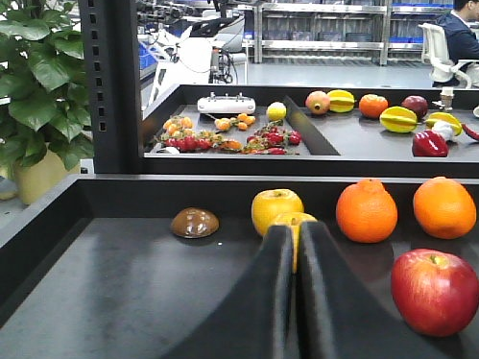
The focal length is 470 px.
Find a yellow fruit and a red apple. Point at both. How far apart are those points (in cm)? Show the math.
Yellow fruit: pixel (274, 202), depth ≈ 72.7 cm
Red apple: pixel (434, 283), depth ≈ 51.9 cm
Offset across the image ≈ 19.5 cm
Depth offset = 72.7 - 51.9 = 20.8 cm
Distance = √(offset across the image² + depth offset²) = √(19.5² + 20.8²) = 28.5 cm
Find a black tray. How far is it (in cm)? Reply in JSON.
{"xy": [109, 299], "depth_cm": 58.5}
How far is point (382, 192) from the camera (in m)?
0.739
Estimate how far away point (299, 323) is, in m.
0.119
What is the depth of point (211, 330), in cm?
7.2
